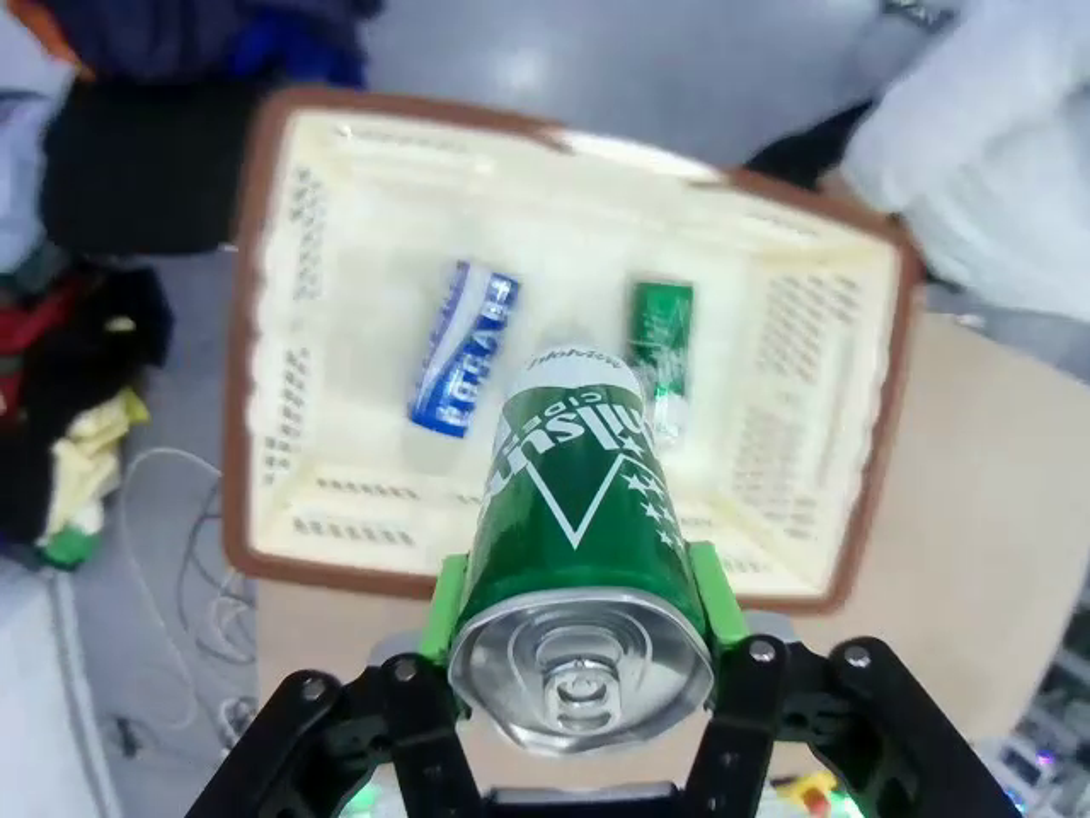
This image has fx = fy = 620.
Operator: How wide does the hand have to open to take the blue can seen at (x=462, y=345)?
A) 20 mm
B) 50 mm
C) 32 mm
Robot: B)
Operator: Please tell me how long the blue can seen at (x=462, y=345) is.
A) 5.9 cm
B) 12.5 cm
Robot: B)
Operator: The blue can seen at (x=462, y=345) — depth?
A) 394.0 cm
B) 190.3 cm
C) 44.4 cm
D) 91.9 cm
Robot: C)
